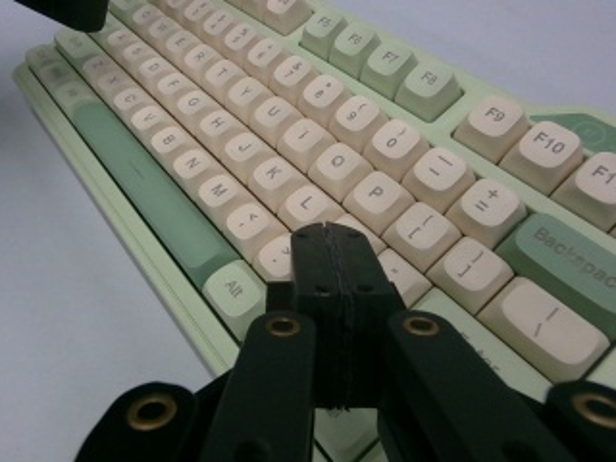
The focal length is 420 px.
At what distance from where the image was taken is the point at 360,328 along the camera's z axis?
73mm

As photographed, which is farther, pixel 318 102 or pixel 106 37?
pixel 106 37

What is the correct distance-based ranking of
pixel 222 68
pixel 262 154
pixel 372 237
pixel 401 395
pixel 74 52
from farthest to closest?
pixel 74 52
pixel 222 68
pixel 262 154
pixel 372 237
pixel 401 395

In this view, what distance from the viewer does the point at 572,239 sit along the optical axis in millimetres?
119

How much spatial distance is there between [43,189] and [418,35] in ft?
0.696

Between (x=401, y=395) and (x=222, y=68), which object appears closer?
(x=401, y=395)

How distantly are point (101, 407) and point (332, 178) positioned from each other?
0.117 metres

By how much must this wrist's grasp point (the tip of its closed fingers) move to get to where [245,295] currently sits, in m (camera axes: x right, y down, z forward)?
(-0.023, 0.014, 0.018)

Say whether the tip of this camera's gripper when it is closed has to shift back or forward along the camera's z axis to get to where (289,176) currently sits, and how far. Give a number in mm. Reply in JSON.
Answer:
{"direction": "forward", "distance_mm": 38}

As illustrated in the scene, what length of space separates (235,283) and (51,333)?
0.090 m

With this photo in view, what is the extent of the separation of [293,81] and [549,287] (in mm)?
118

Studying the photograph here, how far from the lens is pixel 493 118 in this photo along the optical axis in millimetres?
141

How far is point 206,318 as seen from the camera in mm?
134

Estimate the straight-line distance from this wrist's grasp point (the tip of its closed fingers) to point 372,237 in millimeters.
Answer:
30

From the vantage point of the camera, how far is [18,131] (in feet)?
0.769

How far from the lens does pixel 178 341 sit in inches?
6.10

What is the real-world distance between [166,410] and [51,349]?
0.138 metres

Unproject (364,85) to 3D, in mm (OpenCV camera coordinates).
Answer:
(23, -59, 170)

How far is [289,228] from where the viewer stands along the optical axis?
0.145 meters

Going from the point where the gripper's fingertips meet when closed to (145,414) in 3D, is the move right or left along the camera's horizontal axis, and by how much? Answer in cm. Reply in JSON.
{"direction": "left", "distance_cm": 2.4}

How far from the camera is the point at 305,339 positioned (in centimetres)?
6.7

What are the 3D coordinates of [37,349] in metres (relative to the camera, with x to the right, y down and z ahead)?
(-0.109, 0.048, 0.162)

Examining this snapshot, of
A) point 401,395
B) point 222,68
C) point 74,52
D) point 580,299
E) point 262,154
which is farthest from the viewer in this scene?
point 74,52

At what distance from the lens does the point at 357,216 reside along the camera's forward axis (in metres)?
0.142

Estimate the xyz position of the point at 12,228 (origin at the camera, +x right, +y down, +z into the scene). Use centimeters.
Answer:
(-14.5, -0.1, 19.7)

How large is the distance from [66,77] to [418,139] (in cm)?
18.0

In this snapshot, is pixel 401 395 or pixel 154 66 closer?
pixel 401 395
